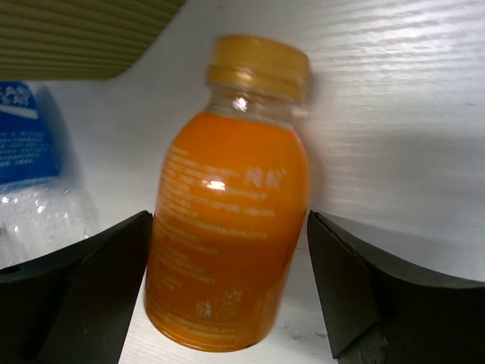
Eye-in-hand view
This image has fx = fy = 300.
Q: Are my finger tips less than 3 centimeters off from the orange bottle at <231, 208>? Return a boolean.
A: false
